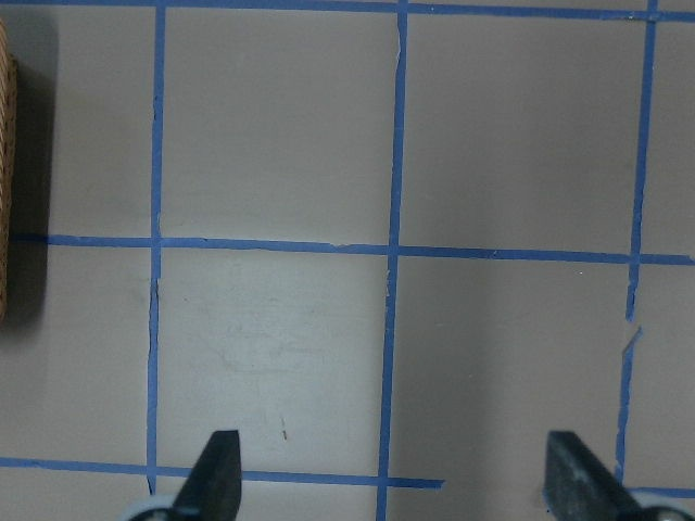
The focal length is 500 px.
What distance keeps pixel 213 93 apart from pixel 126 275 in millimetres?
203

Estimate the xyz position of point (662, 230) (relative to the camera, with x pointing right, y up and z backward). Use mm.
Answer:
(310, 29, -500)

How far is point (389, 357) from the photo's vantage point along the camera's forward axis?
511 millimetres

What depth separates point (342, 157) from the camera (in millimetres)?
502

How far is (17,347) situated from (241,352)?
0.233m

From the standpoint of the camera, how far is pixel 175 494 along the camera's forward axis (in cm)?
52.2

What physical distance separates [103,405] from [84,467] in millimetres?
70

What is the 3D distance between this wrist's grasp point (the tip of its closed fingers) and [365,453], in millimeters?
383

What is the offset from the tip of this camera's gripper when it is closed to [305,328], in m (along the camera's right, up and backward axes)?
(-0.059, -0.011, -0.351)

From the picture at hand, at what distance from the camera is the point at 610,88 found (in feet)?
1.619

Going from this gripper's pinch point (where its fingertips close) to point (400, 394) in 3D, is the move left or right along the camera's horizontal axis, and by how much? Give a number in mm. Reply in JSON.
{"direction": "right", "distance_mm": 37}

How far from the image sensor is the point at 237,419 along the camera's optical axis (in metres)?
0.517

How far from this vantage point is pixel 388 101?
1.634 feet

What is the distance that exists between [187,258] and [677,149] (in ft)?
1.644

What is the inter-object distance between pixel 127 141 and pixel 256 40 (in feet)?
0.539

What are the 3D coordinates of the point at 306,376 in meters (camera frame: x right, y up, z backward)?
(-0.047, -0.119, -0.514)

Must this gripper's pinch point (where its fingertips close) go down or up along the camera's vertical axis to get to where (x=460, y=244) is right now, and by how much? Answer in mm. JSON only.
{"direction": "up", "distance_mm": 73}

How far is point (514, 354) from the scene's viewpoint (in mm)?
509

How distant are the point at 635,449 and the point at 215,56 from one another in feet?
1.910

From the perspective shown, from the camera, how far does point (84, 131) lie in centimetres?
50.5

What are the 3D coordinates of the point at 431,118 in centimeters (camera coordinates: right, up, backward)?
(7.9, 14.0, -49.8)

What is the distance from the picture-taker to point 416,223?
0.504 metres
